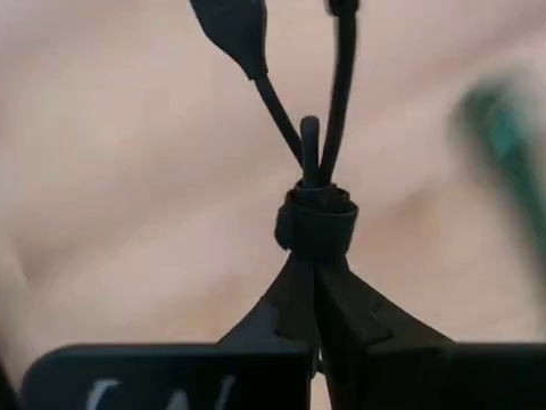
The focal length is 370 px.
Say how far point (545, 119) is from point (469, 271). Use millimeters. 89
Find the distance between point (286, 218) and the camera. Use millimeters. 103
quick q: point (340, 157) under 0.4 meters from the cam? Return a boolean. True
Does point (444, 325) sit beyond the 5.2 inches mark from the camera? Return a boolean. True
